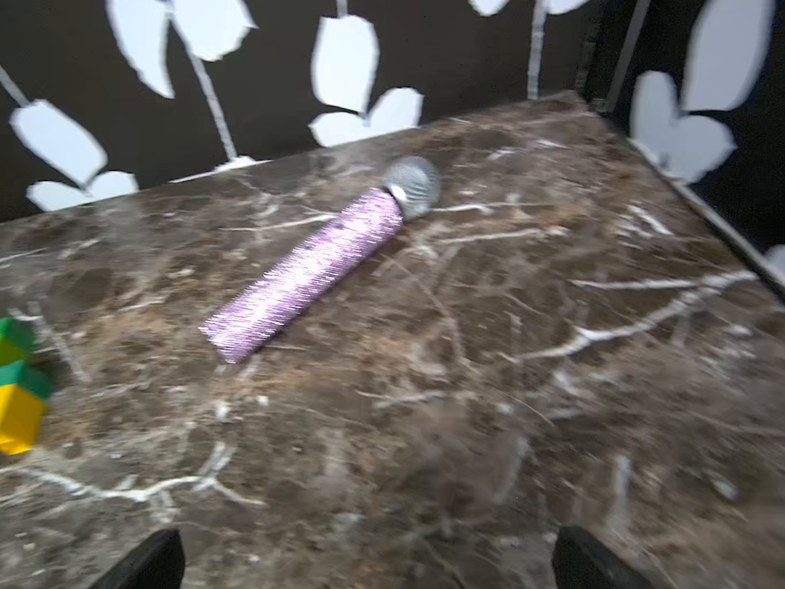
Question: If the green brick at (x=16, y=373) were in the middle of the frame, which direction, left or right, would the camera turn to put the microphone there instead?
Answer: Right.

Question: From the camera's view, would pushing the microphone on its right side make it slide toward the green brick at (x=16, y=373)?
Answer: Yes.

